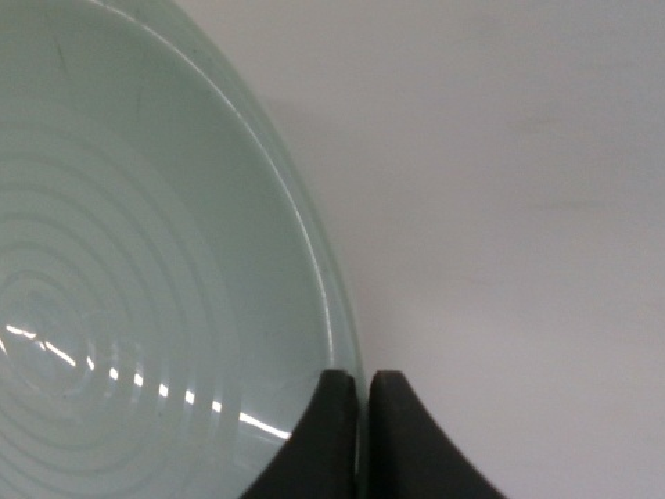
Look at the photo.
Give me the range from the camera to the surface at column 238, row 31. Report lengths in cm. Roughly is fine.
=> 24
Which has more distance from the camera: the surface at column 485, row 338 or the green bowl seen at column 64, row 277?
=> surface at column 485, row 338
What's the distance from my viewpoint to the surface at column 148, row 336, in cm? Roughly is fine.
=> 13
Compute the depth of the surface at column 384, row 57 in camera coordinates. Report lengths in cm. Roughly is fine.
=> 22
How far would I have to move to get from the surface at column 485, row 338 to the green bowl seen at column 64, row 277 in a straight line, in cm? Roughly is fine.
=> 14
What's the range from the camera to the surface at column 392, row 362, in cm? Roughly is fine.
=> 23
